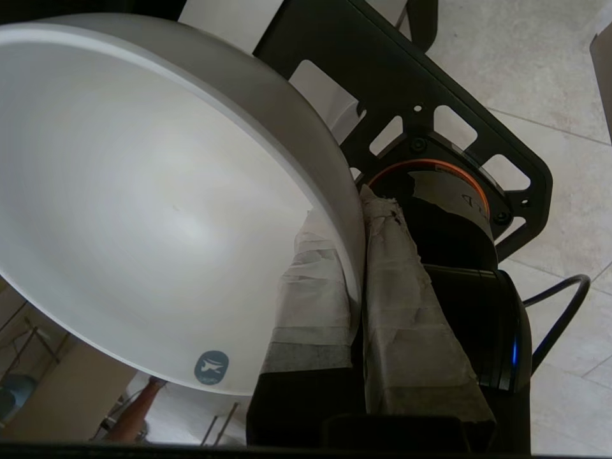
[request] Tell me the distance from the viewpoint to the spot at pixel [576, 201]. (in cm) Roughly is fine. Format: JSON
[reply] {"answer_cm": 77}
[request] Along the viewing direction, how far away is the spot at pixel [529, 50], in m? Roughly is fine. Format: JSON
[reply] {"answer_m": 0.63}
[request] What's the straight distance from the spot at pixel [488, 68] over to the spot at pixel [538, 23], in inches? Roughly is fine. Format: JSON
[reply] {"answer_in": 4}
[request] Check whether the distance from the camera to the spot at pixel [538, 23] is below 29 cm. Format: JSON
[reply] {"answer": false}
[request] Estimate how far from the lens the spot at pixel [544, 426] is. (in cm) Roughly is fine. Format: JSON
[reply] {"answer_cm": 130}
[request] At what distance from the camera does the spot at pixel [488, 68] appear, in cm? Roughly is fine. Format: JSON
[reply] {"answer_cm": 68}
